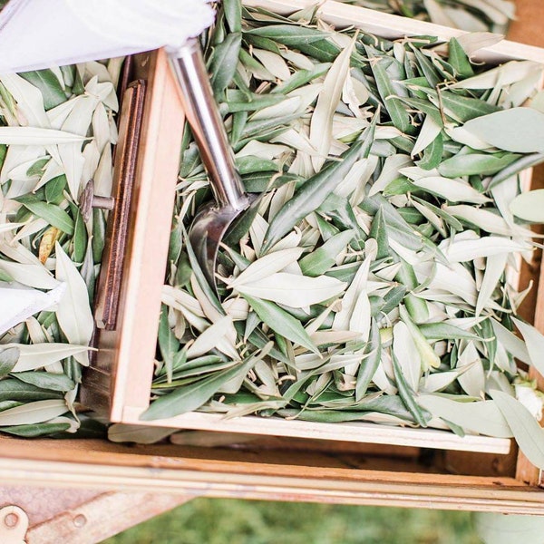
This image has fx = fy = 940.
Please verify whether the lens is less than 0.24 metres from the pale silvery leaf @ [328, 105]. No.
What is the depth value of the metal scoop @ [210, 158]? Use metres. Around 0.508 metres.
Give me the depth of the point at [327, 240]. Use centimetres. It's roughly 55.8 centimetres from the lens.
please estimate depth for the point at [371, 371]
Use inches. Around 22.3 inches.
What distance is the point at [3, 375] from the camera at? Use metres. I'd say 0.552 metres.
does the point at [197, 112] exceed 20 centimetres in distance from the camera Yes.
